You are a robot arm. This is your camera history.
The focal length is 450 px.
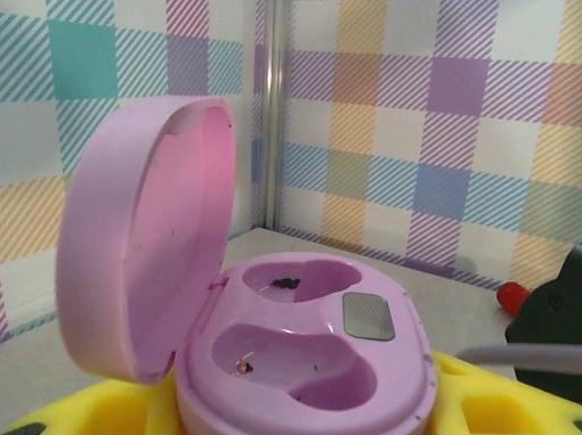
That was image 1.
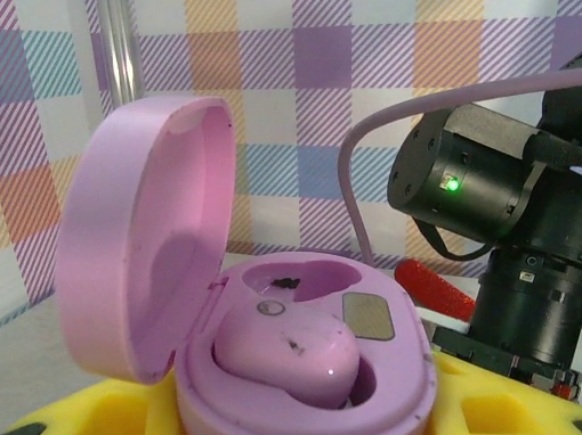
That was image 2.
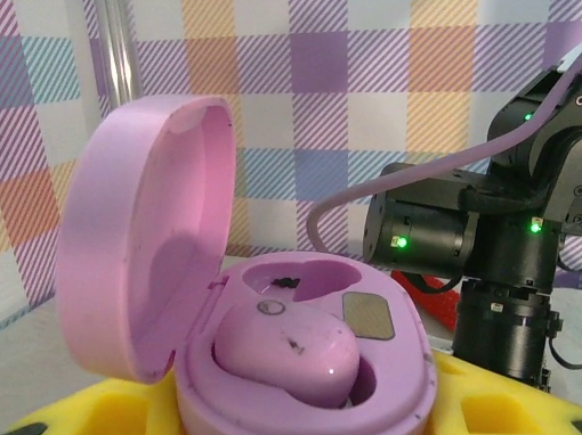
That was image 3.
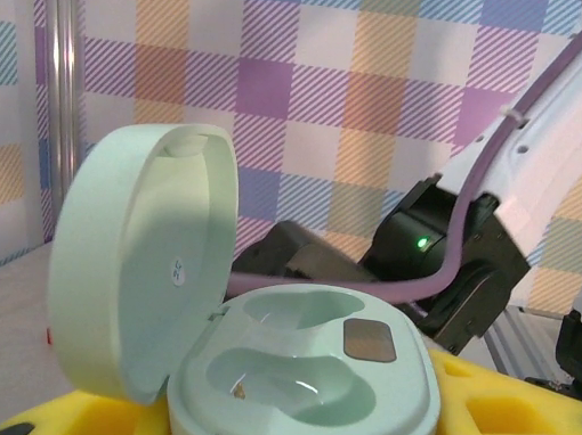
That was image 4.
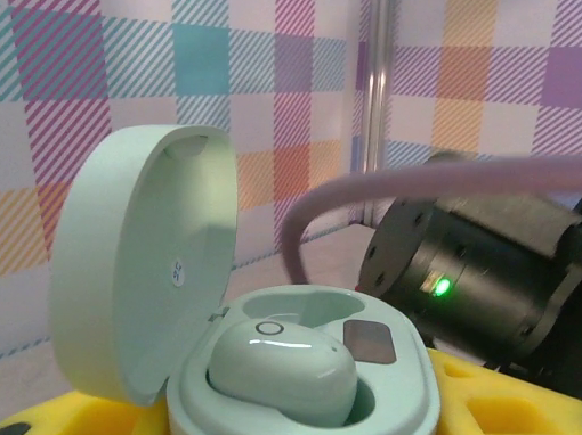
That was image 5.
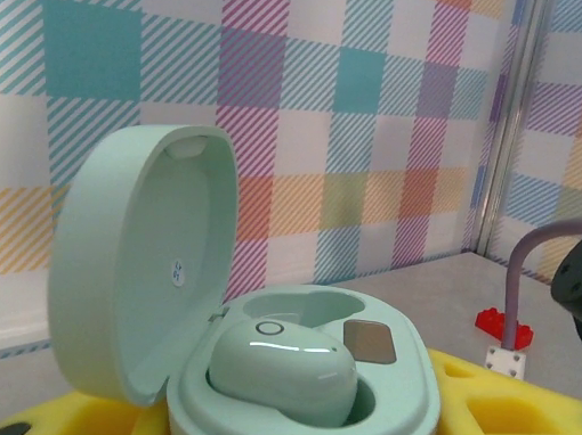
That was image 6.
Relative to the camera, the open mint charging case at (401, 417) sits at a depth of 0.058 metres.
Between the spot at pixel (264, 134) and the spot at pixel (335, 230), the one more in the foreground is the spot at pixel (264, 134).
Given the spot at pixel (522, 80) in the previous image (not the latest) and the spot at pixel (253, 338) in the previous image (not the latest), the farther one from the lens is the spot at pixel (522, 80) in the previous image (not the latest).
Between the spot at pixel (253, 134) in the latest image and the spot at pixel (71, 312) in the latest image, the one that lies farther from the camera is the spot at pixel (253, 134) in the latest image.
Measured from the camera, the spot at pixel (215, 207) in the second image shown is 0.099 metres away.
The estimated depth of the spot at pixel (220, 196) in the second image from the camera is 0.099 metres.
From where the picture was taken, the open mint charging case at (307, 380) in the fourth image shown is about 0.070 metres away.
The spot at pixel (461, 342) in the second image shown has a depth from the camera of 0.231 metres.
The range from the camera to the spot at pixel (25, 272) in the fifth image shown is 0.488 metres.
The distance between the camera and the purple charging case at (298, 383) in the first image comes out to 0.068 metres.
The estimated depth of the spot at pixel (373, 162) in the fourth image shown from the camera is 0.719 metres.
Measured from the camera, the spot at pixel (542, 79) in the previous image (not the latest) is 0.674 metres away.
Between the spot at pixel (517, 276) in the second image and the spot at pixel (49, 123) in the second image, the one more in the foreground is the spot at pixel (517, 276) in the second image.
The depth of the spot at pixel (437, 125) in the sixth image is 0.760 metres.
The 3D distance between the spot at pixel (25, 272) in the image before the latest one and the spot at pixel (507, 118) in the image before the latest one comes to 0.720 metres.
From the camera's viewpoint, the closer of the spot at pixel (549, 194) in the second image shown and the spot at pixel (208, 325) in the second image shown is the spot at pixel (208, 325) in the second image shown.
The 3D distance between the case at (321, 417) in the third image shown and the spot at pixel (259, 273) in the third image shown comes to 0.045 metres.
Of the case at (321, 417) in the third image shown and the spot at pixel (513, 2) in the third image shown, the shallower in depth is the case at (321, 417) in the third image shown.
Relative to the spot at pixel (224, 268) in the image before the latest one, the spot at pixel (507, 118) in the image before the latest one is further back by 0.621 metres.
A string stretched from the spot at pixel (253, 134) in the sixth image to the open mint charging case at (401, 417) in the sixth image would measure 0.524 metres.
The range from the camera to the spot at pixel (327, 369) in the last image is 0.059 metres.
